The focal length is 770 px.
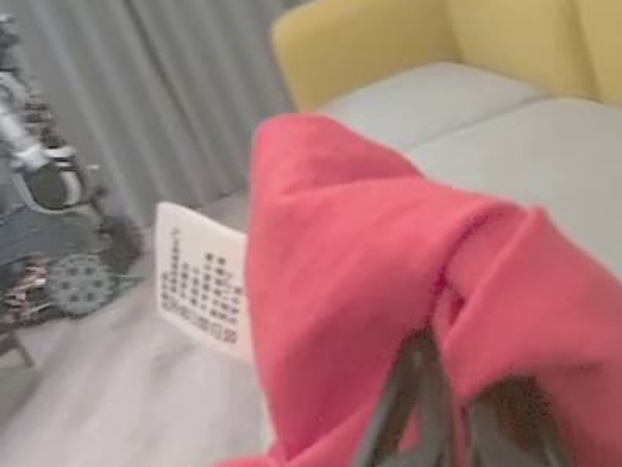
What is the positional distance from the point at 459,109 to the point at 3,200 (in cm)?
184.6

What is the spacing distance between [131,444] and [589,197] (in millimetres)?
1124

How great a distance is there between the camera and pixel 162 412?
1.713 meters

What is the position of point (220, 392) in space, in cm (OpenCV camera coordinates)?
(-18.8, 34.1, 168.2)

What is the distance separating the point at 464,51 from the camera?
2540mm

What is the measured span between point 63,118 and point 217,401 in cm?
223.4

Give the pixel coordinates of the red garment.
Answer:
[388,220]

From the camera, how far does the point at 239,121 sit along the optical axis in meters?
3.545

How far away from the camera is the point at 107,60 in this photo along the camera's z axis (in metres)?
3.485

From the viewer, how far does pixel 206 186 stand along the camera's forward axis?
3.616 m

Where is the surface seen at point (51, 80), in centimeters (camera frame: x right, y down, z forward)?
(-106.6, -63.2, 349.9)

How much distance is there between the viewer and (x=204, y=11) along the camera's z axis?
11.277 feet

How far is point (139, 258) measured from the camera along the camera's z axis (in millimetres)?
3026

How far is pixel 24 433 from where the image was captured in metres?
1.913

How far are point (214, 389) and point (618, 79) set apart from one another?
1052mm
